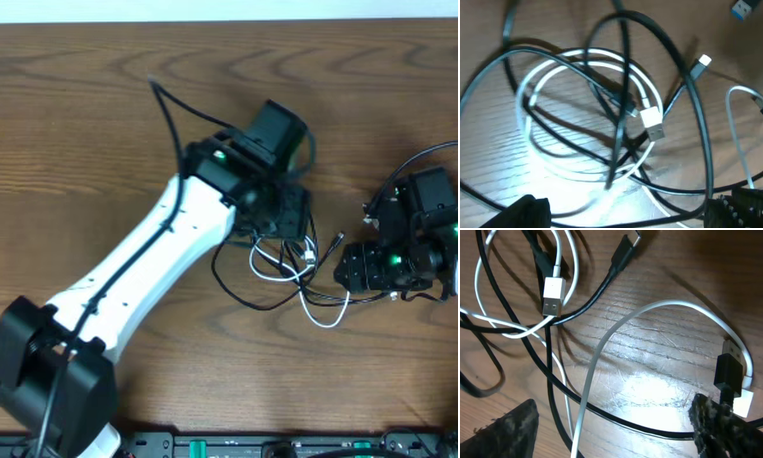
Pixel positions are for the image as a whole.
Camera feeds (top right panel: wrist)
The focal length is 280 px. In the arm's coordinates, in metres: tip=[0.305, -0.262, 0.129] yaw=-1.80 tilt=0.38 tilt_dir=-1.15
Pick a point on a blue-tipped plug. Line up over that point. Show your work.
Blue-tipped plug: at (752, 0)
Going straight down, the gripper lands at: (575, 117)
Offset right in the image ≈ 0.154 m
Offset up in the image ≈ 0.096 m
Image right, in the arm's axes = (cos(yaw), sin(yaw)) = (cos(-1.80), sin(-1.80)) = (-0.227, -0.974)
Image up, in the arm's axes = (-sin(yaw), cos(yaw)) = (0.974, -0.227)
Move = offset right · image right + offset up · image up = 0.154 · (-0.227, -0.974) + 0.096 · (0.974, -0.227) = (0.059, -0.172) m
Target = tip + move = (0.305, -0.262) + (0.059, -0.172) = (0.364, -0.434) m
Length of the move = √(0.059² + (-0.172)²) = 0.182 m
Lined up before the move (within 0.02 m)? 0.182 ≥ 0.02, so no
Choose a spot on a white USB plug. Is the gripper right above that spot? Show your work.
White USB plug: at (651, 119)
Going straight down, the gripper lands at: (575, 117)
Offset right in the image ≈ 0.063 m
Offset up in the image ≈ -0.004 m
Image right, in the arm's axes = (cos(yaw), sin(yaw)) = (cos(-1.80), sin(-1.80)) = (-0.227, -0.974)
Image up, in the arm's axes = (-sin(yaw), cos(yaw)) = (0.974, -0.227)
Move = offset right · image right + offset up · image up = 0.063 · (-0.227, -0.974) + (-0.004) · (0.974, -0.227) = (-0.018, -0.060) m
Target = tip + move = (0.305, -0.262) + (-0.018, -0.060) = (0.287, -0.322) m
Length of the move = √((-0.018)² + (-0.060)²) = 0.063 m
Lined up (within 0.02 m)? 0.063 ≥ 0.02, so no
